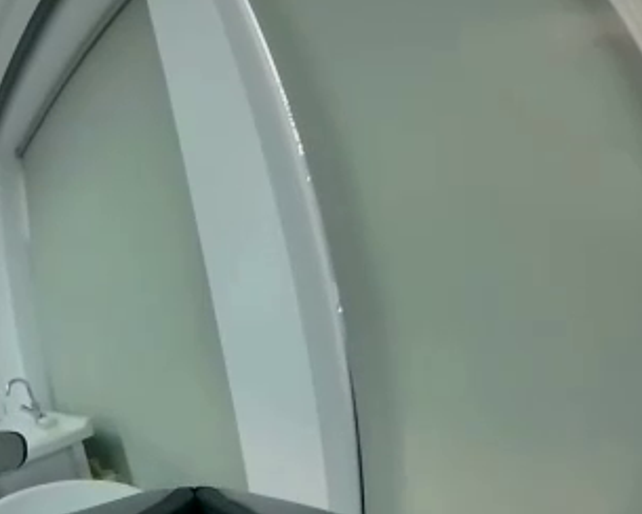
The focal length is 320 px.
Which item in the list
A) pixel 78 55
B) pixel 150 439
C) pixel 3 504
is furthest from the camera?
pixel 78 55

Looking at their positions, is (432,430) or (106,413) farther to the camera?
(106,413)

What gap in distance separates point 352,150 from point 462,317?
0.421 m

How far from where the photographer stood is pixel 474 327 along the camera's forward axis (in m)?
0.662

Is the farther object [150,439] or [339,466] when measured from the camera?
[150,439]

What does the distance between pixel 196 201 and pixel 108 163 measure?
768 mm

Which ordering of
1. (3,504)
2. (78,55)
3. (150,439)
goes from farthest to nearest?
(78,55) > (150,439) > (3,504)

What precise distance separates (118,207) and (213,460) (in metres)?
1.029

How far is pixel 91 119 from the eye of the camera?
119.2cm

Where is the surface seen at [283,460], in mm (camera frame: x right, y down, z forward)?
(-55, 425, 592)

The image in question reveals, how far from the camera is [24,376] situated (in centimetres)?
125.9

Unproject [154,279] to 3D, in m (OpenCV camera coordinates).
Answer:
(-0.564, 0.062, 0.995)

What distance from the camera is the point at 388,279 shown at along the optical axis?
72.4 cm

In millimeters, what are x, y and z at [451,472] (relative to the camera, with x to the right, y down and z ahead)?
(330, 455, 645)

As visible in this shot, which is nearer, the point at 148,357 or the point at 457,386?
the point at 457,386

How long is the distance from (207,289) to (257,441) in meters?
0.473

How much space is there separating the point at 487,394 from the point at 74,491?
130.6 centimetres

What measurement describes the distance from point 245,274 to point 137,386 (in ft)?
2.673

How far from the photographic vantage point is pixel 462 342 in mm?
668

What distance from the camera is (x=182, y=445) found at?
0.928m

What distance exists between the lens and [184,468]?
924 mm

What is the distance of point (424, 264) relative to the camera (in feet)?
2.303

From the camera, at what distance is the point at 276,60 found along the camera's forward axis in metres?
0.824
